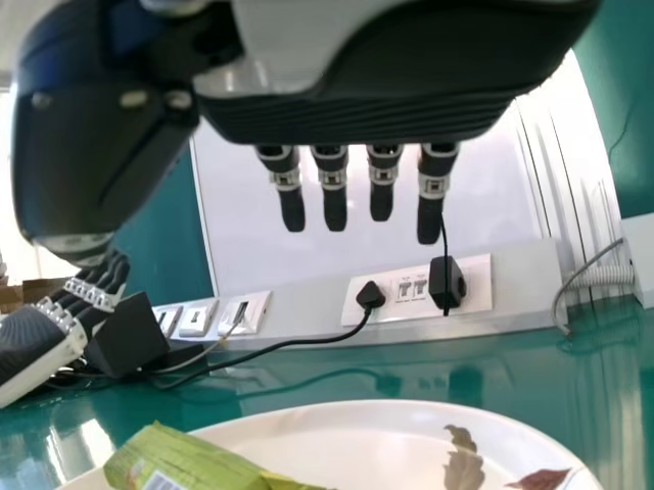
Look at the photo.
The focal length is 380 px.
> Between the black plug near x=369, y=296 and the surface at x=546, y=419, which is further from where the shot was taken?
black plug near x=369, y=296
> What's the front-to-back distance from the surface at x=558, y=333 to the surface at x=329, y=344, relative to the camera? Measure in m. Just the number.
0.175
